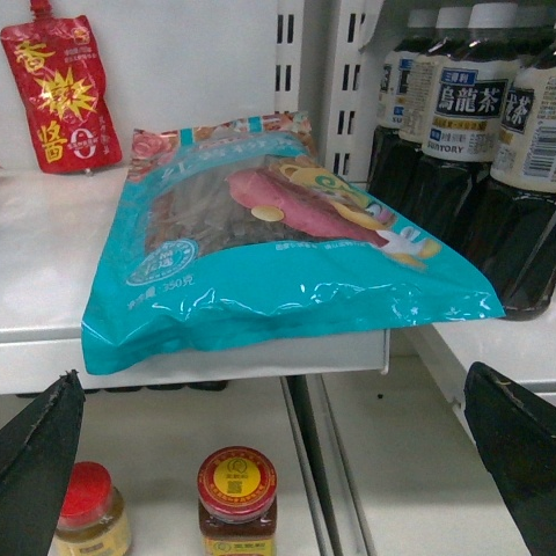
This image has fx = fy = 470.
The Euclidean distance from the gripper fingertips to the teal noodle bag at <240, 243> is sixteen centimetres.
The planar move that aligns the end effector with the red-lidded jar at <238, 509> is zero centimetres to the left and twenty-seven centimetres down.
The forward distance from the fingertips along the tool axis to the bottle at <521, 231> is twenty-two centimetres.
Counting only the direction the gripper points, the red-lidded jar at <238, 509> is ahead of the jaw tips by sixteen centimetres.
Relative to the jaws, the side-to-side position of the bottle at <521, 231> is nineteen centimetres to the right.
